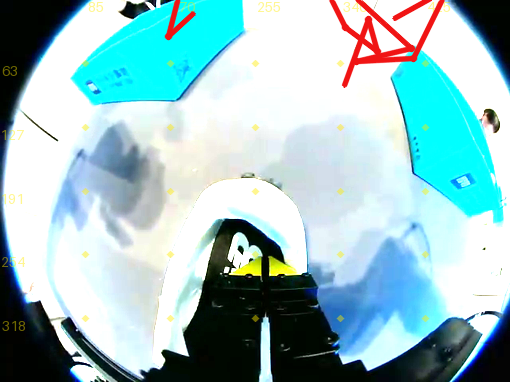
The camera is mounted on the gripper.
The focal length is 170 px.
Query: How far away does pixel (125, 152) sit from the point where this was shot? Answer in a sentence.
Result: It's 18.7 centimeters away.
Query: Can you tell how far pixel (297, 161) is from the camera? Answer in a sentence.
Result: It's about 19.4 centimeters away.
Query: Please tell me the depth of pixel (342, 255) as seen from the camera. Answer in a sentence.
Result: Pixel (342, 255) sits about 17.2 centimeters away.
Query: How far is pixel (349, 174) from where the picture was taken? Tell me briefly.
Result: 19.4 centimeters, roughly.
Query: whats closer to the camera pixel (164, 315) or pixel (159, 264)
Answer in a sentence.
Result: The nearer one is pixel (164, 315).
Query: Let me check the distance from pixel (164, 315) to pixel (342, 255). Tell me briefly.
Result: approx 18.3 centimeters
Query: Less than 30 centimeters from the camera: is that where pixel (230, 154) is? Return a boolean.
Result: true
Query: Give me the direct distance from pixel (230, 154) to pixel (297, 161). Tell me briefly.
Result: Best guess: 8.1 centimeters.
